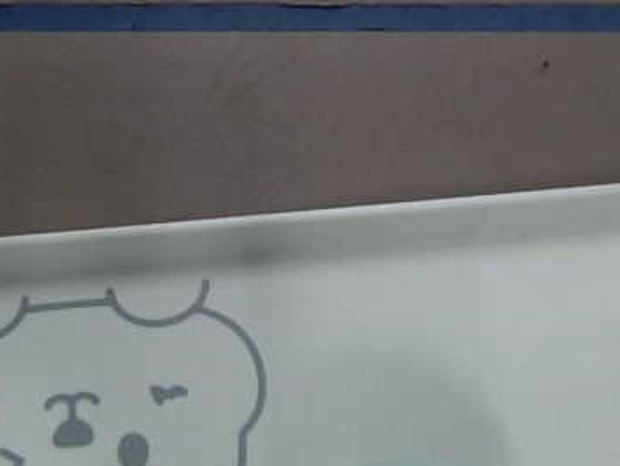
What distance is point (x=429, y=359) from the camera at?
Roughly 22.6 centimeters

Point (x=385, y=408) — depth?
Roughly 22.1 centimeters

Find the depth of point (x=332, y=97).
Roughly 24.7 centimeters

i need the depth for point (x=610, y=203)
Roughly 24.5 centimeters

